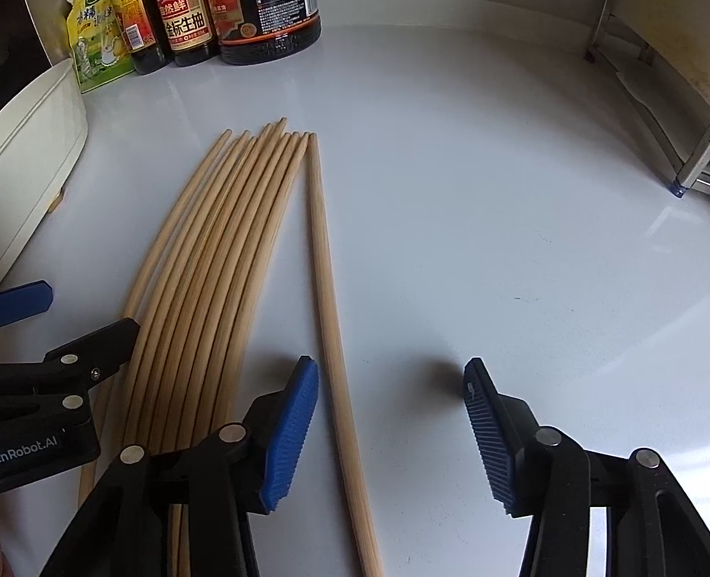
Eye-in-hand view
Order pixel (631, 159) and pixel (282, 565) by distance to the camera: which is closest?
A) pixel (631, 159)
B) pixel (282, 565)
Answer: B) pixel (282, 565)
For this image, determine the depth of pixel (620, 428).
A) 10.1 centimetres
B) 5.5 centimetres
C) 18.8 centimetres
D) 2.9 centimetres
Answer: A) 10.1 centimetres
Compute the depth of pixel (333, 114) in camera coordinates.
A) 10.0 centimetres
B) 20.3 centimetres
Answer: B) 20.3 centimetres
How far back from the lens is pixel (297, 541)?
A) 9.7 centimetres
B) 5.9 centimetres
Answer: A) 9.7 centimetres
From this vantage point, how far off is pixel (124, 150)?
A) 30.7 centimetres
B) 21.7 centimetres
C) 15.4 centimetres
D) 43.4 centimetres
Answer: B) 21.7 centimetres
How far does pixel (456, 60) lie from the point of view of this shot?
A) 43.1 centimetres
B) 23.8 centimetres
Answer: B) 23.8 centimetres
